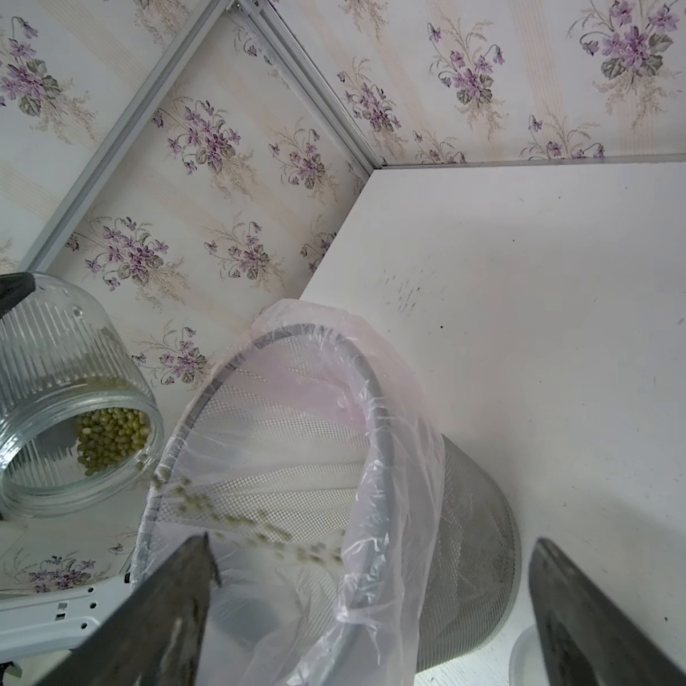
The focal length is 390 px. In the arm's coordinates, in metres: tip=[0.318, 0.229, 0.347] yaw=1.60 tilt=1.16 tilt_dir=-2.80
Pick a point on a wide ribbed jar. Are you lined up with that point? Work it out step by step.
Wide ribbed jar: pixel (47, 367)
Spot straight below the gripper: (602, 606)
Gap right in the image ≈ -0.178 m
Gap up in the image ≈ 0.090 m
Image right, in the arm's axes = (cos(yaw), sin(yaw)) = (cos(1.60), sin(1.60)) = (-0.029, 1.000)
Image up, in the arm's axes = (-sin(yaw), cos(yaw)) = (-1.000, -0.029)
Move = gap right · image right + gap up · image up = -0.178 · (-0.029, 1.000) + 0.090 · (-1.000, -0.029) = (-0.085, -0.181) m
New position = tip + move = (0.318, 0.229) + (-0.085, -0.181) = (0.233, 0.048) m
Distance to move = √((-0.085)² + (-0.181)²) = 0.200 m
Lined up (within 0.02 m)? 0.200 ≥ 0.02, so no
